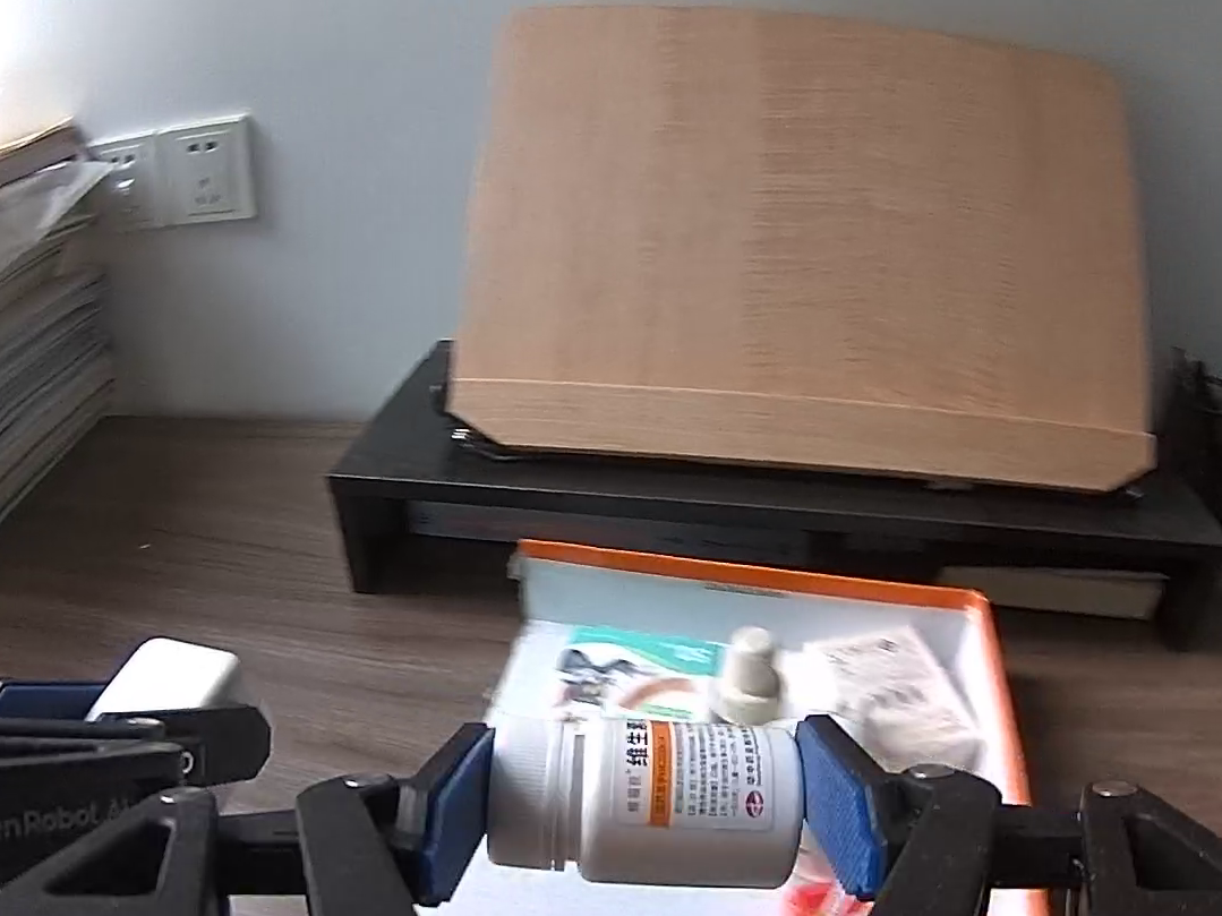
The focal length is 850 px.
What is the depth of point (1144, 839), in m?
0.077
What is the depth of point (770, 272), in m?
0.425
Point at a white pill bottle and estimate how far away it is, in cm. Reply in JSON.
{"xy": [621, 798], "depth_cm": 12.6}
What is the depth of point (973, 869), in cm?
7.2
